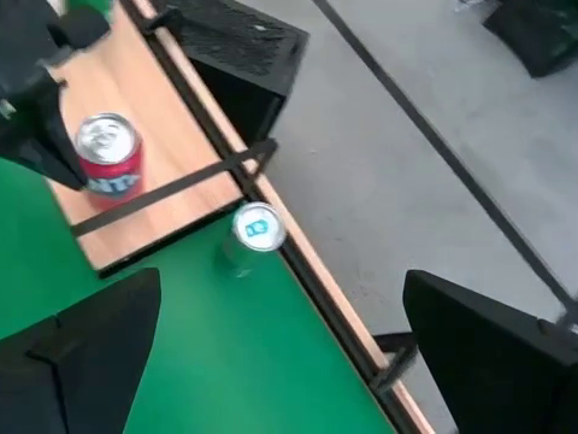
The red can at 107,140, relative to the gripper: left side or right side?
left
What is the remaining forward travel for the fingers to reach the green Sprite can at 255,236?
26.5 centimeters
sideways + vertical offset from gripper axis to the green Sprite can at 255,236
left: 0.3 centimeters, down: 9.8 centimeters
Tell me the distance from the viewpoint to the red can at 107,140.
34.7 centimeters
